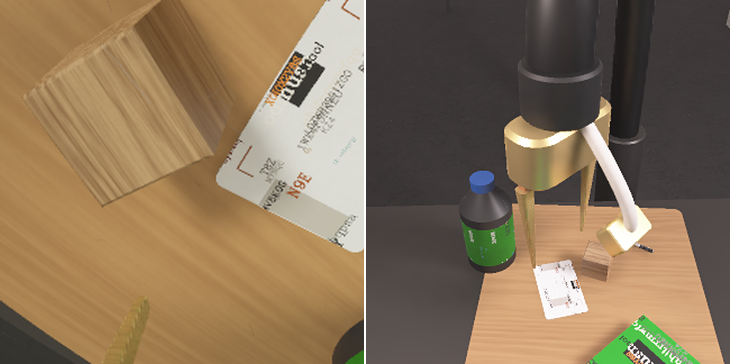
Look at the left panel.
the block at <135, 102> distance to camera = 13 cm.
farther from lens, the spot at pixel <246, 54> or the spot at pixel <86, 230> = The spot at pixel <86, 230>.
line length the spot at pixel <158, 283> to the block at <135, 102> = 10 cm.
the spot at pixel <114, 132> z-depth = 13 cm.
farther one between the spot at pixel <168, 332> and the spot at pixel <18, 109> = The spot at pixel <168, 332>.
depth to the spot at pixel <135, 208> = 19 cm.
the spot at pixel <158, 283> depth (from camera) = 21 cm.
